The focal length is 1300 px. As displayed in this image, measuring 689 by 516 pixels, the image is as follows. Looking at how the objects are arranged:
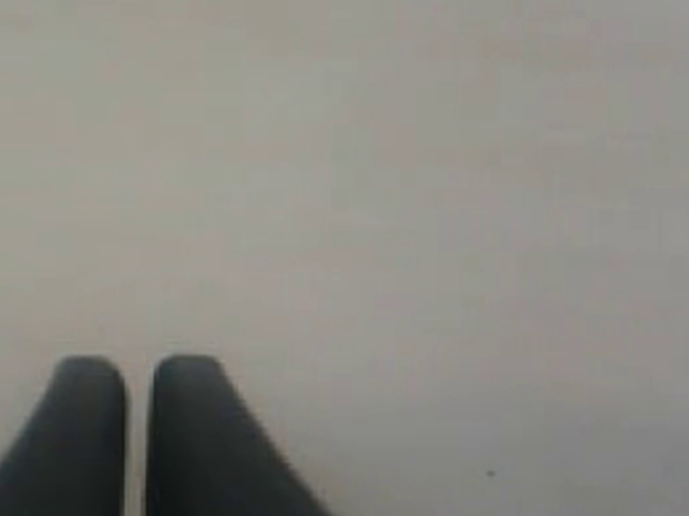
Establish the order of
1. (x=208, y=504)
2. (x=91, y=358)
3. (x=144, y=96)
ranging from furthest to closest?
(x=144, y=96)
(x=91, y=358)
(x=208, y=504)

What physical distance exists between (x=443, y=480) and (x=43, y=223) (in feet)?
0.552

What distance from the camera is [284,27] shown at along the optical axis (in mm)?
618

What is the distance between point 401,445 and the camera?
40.0 centimetres

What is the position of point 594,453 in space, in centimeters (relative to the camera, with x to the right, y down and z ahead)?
(7.3, 5.8, 41.2)

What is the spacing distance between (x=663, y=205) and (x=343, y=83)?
0.470 feet

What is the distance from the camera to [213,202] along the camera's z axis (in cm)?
48.7

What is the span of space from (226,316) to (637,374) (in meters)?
0.134

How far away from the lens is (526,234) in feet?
1.664

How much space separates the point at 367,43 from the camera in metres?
0.619

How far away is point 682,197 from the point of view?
54.7 centimetres

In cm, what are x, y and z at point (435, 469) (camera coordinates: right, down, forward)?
(2.6, 6.1, 39.5)

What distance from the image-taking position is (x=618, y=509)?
39.5 cm

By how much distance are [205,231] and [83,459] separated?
37.9 cm

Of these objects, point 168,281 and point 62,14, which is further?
point 62,14

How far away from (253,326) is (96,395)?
32.6 centimetres

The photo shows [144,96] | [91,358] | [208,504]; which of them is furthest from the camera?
[144,96]

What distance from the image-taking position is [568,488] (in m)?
0.398

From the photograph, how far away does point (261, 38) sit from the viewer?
1.988 ft

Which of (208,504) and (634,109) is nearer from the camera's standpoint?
(208,504)

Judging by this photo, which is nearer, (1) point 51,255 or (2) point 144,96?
(1) point 51,255

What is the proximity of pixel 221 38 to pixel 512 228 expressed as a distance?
175 mm

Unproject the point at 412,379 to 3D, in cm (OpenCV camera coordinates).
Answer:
(2.1, 3.8, 42.5)
